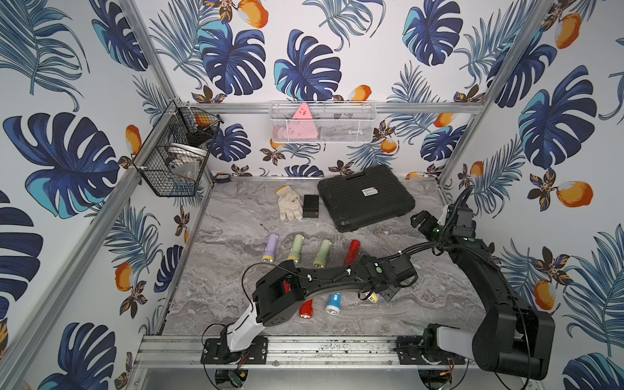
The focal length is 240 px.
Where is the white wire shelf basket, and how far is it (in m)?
(303, 122), 0.939 m
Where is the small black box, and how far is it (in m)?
(311, 205), 1.083 m
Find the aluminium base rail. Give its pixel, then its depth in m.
(162, 353), 0.769 m
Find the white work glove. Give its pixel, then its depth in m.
(290, 207), 1.122 m
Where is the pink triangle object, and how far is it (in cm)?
(303, 122), 93.9 cm
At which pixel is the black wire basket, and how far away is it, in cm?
(171, 161), 86.2 cm
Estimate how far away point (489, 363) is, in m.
0.43
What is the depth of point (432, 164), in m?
1.23
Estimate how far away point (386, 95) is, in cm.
93.9
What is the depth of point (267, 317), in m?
0.49
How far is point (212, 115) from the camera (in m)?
0.95
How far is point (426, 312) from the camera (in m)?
0.84
